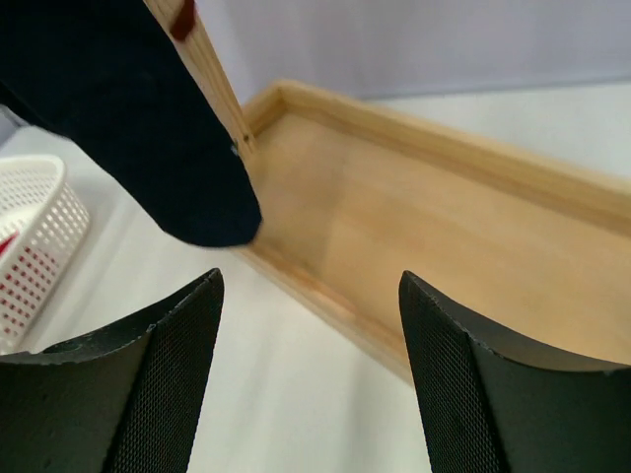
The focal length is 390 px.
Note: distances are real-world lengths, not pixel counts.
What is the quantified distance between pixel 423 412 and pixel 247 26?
555mm

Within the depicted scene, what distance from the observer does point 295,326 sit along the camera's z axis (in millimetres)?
363

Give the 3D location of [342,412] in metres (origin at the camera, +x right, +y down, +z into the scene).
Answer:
(0.020, 0.141, 0.307)

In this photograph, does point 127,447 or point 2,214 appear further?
point 2,214

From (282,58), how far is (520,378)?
1.895ft

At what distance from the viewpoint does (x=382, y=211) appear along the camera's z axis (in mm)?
417

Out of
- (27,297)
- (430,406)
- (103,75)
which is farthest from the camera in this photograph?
(27,297)

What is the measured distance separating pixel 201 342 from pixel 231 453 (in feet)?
0.77

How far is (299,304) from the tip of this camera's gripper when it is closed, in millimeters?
232

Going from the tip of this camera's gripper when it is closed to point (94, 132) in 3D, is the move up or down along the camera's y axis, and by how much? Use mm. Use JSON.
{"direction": "up", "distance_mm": 77}

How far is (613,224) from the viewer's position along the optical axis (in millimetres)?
335

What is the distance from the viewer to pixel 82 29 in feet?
0.64

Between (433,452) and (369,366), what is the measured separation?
0.22m

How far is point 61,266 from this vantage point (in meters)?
0.47

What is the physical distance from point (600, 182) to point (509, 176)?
0.08 meters

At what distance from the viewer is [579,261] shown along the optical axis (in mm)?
331

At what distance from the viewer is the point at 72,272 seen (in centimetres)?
48.0

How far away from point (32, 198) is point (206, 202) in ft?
1.50

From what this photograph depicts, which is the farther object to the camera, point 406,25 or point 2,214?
point 2,214

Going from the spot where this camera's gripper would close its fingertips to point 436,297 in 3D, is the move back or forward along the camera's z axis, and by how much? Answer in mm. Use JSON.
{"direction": "back", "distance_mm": 32}

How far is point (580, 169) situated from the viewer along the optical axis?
1.095 feet

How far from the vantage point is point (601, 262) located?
12.80 inches

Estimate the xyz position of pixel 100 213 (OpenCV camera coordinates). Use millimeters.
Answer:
(-307, -32, 542)

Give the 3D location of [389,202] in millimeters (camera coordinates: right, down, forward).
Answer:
(80, -37, 422)

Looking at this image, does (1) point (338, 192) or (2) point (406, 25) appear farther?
(2) point (406, 25)

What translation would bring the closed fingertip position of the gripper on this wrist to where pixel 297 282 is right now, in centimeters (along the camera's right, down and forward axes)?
(-1.4, 2.2, 18.3)

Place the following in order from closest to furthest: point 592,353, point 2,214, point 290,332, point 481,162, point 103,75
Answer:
point 103,75
point 592,353
point 290,332
point 481,162
point 2,214
